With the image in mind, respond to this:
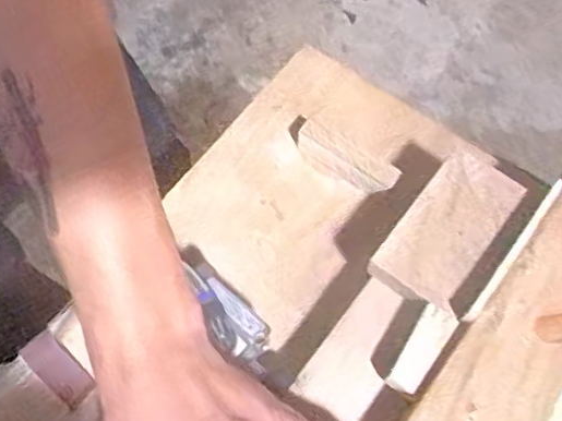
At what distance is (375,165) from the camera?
1.483 feet

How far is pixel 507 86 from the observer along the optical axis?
1285 millimetres

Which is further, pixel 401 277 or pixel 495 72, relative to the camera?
pixel 495 72

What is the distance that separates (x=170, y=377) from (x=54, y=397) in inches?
6.20

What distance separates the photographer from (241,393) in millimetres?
310

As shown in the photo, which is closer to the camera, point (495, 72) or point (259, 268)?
point (259, 268)

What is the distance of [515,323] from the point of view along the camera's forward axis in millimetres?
354

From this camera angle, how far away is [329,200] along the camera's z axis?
1.514 feet

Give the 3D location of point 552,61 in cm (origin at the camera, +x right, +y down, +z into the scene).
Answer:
(53.4, -29.3, 129.8)

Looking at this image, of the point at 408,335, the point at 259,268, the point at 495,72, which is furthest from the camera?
the point at 495,72

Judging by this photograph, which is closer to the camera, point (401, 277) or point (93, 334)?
point (93, 334)

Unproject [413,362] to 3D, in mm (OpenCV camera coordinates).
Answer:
(72, 83, 356)

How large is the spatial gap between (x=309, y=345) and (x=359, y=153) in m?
0.139

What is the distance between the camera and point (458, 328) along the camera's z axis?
358mm

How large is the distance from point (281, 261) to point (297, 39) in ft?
3.319

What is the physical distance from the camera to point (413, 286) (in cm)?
37.7

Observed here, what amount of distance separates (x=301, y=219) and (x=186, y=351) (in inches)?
7.06

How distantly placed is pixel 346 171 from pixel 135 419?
0.240 m

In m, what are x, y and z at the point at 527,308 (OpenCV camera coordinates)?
(0.133, 0.053, 0.355)

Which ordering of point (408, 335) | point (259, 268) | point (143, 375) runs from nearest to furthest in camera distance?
1. point (143, 375)
2. point (408, 335)
3. point (259, 268)

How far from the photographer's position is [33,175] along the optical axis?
284 mm

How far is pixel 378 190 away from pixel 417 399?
0.508ft

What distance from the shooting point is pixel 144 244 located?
292 millimetres
